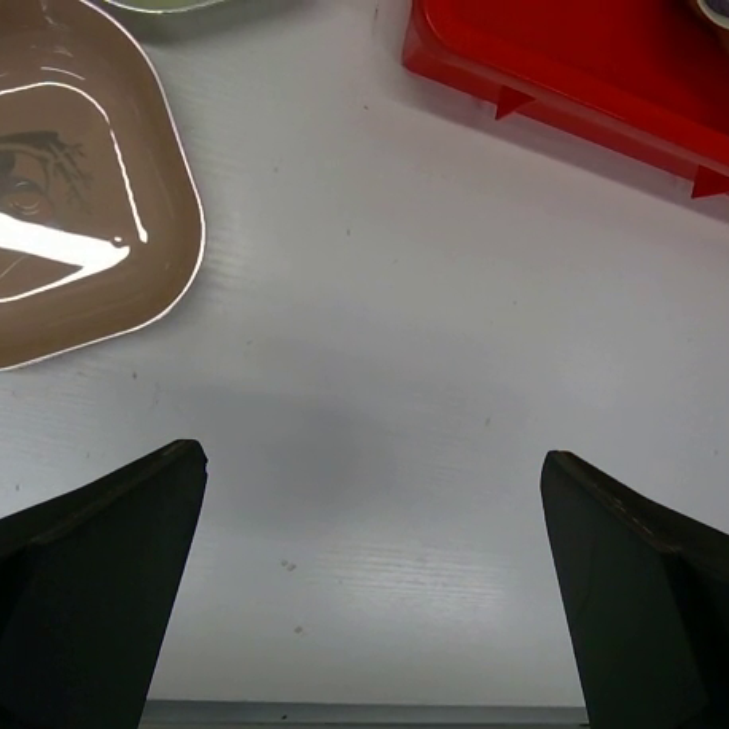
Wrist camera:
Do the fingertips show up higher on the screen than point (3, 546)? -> Yes
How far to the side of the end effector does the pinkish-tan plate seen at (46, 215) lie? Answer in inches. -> Left: 6.1 inches
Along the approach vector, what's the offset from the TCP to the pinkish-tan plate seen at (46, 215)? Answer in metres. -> 0.158 metres
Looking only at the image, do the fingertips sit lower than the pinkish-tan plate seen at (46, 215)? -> Yes
